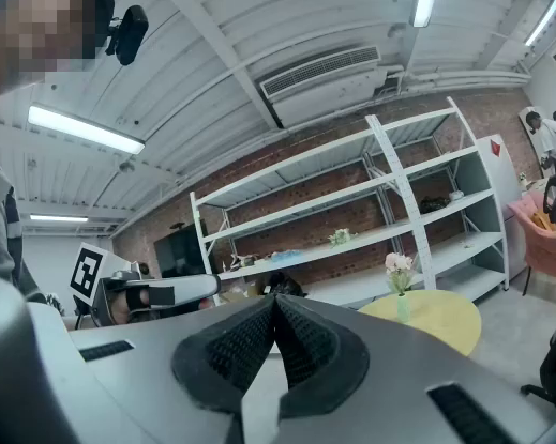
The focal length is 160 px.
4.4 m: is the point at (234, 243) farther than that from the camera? nope
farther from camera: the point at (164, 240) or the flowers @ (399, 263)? point at (164, 240)
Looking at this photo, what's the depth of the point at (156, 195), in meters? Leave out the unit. 2.82
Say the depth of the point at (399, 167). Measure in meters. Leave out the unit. 1.09
